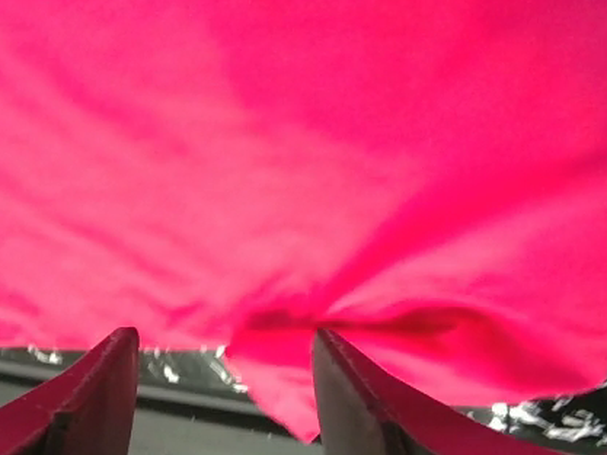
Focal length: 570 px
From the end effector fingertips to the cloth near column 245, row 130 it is 10.0 centimetres.
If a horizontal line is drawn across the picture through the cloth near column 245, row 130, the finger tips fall below it.
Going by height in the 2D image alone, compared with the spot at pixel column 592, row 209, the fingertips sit lower.
